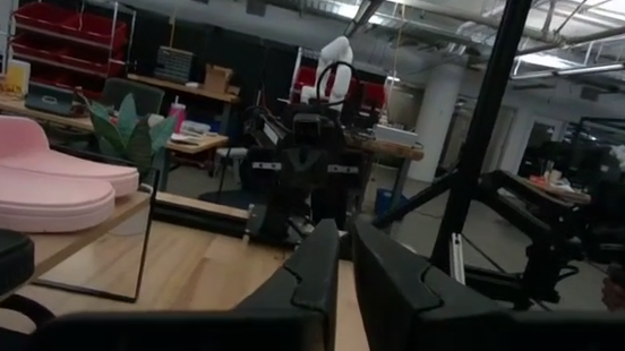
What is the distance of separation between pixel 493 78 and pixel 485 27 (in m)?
4.821

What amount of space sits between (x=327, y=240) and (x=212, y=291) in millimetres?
504

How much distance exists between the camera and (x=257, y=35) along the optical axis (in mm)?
4886

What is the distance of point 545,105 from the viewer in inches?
190.92

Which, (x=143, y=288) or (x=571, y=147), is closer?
(x=143, y=288)

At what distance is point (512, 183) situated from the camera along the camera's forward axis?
0.885 meters

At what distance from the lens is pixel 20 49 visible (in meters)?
4.352

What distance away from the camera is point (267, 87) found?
4875mm

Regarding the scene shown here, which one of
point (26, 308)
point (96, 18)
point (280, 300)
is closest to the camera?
point (280, 300)

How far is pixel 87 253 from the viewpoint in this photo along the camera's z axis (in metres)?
0.568

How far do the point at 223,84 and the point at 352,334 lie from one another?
4.656m

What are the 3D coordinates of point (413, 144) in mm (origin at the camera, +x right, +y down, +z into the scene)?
(654, -200, 2366)

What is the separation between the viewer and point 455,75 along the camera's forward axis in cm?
504.1

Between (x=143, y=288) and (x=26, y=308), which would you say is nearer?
(x=26, y=308)

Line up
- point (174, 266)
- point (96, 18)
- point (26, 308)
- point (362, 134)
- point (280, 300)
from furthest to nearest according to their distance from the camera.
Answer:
point (96, 18), point (362, 134), point (174, 266), point (26, 308), point (280, 300)

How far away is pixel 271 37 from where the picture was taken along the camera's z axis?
490.4 cm

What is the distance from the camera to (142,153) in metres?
0.637

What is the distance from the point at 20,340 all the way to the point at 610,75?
6.137 metres

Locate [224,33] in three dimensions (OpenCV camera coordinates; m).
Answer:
(-1.152, -1.864, 4.799)

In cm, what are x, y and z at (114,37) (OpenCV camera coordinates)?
(-247.5, -172.3, 455.5)

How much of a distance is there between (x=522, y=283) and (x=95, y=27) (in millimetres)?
5274

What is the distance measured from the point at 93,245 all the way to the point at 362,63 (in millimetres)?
4775

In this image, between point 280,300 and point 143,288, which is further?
point 143,288
